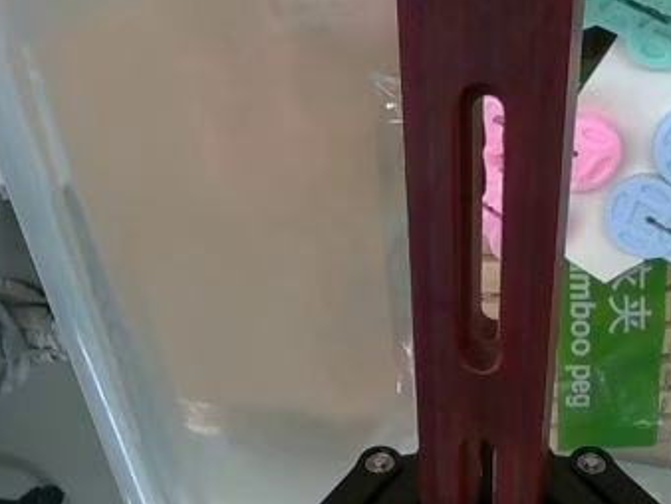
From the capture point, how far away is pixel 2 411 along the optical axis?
1493 millimetres

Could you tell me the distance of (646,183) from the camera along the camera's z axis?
0.209 m

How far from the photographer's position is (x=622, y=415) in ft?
0.869

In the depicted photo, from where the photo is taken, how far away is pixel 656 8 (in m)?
0.182

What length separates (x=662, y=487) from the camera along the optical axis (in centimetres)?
27.1

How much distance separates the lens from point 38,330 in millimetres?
1177

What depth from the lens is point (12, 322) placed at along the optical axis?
1168 millimetres

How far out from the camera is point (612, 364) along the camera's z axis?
25.5 centimetres

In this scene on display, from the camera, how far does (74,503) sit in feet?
5.086
